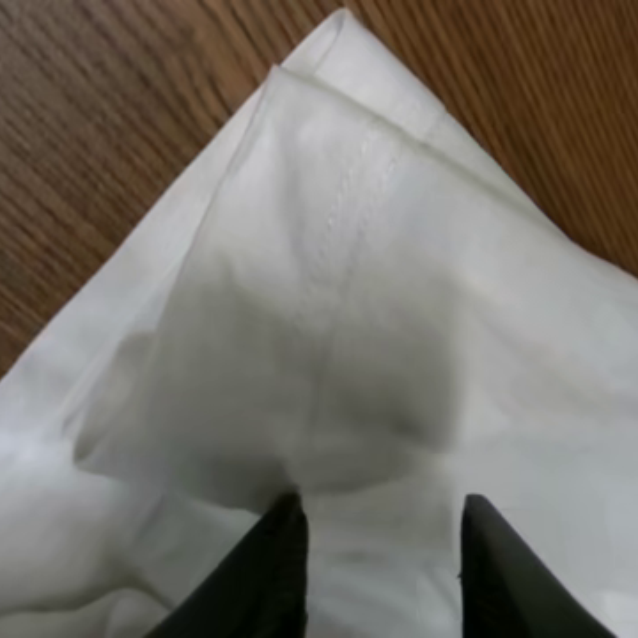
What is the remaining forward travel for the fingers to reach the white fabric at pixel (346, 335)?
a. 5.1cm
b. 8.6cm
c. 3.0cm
c
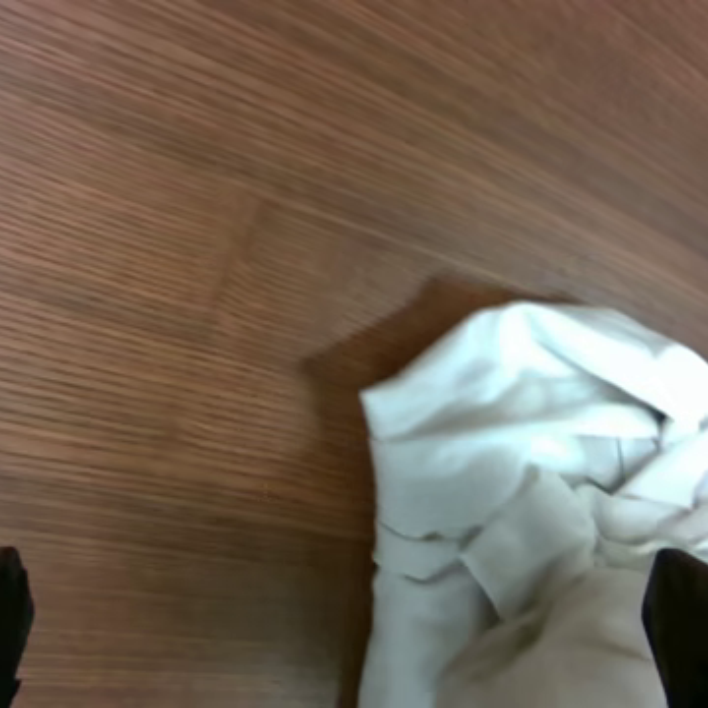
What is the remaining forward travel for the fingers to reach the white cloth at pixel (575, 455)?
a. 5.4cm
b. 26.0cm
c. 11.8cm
c
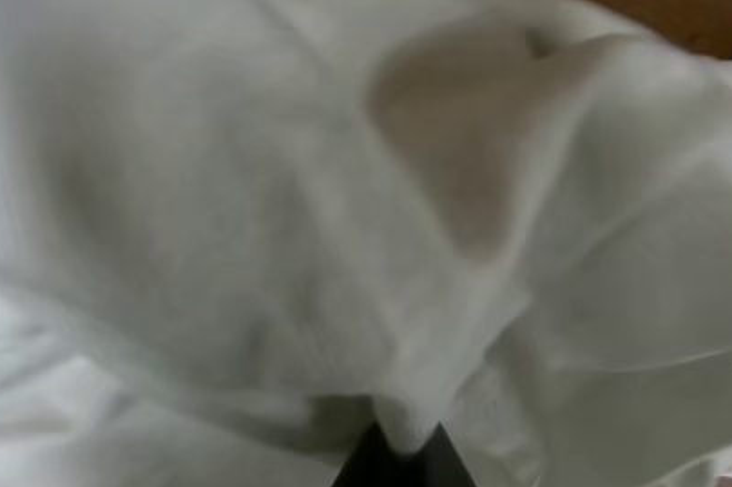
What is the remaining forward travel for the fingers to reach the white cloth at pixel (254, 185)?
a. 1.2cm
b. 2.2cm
b
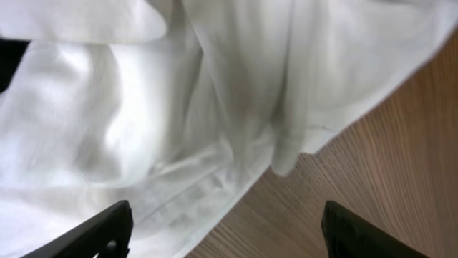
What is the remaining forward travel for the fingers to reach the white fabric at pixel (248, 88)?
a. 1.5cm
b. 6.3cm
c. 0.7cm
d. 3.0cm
b
